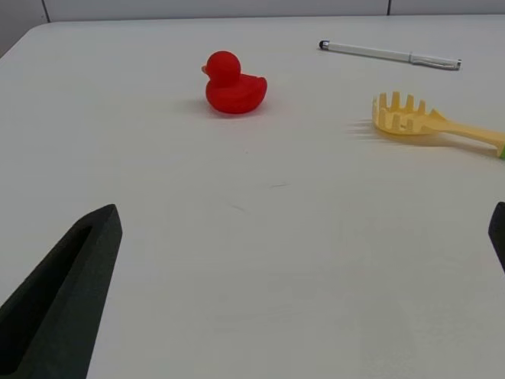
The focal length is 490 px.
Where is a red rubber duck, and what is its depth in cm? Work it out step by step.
Location: (234, 90)
Edges: (205, 66), (256, 107)
Size in pixels = √((256 - 205)² + (107 - 66)²) = 65 px
Real size ≈ 5.1 cm
Distance from the camera = focal length · real size / size in pixels = 490 · 5.1 / 65 = 38.4 cm
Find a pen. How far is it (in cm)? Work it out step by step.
Location: (445, 63)
Edges: (319, 43), (460, 66)
Size in pixels = √((460 - 319)² + (66 - 43)²) = 143 px
Real size ≈ 14.2 cm
Distance from the camera = focal length · real size / size in pixels = 490 · 14.2 / 143 = 48.7 cm
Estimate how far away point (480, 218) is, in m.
0.298
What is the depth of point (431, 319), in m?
0.240
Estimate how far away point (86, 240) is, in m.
0.103
